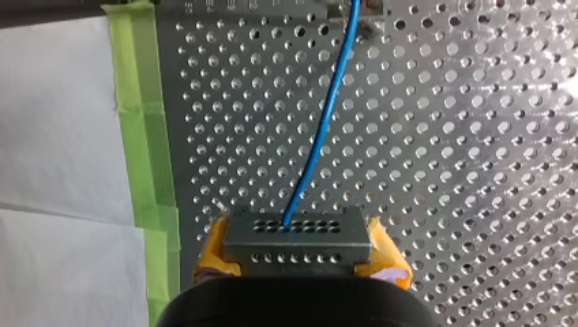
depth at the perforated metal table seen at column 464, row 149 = 33 centimeters
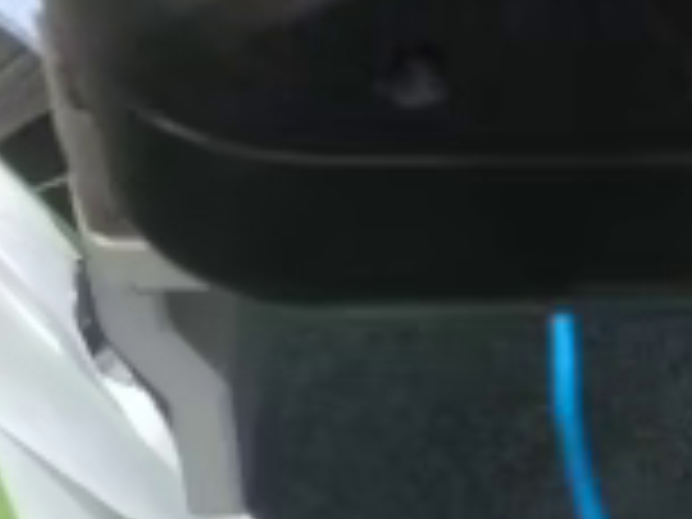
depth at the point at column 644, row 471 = 79 centimeters
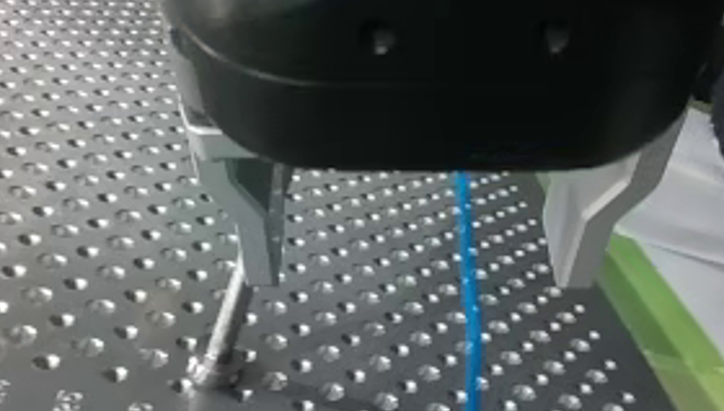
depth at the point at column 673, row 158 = 74 centimeters
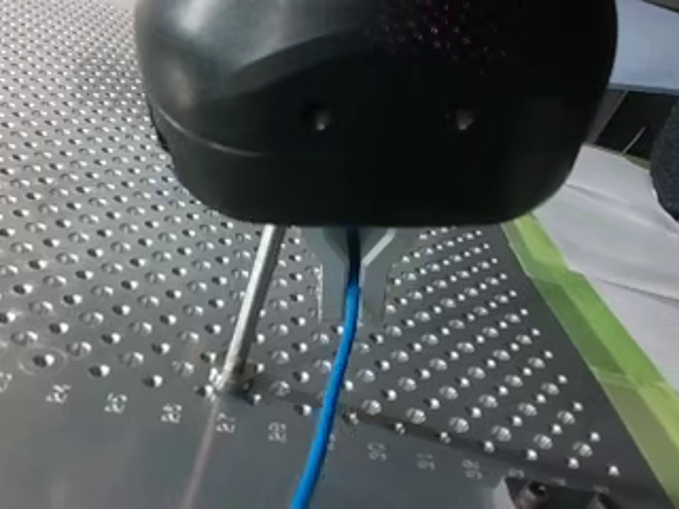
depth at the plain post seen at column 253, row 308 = 24 centimeters
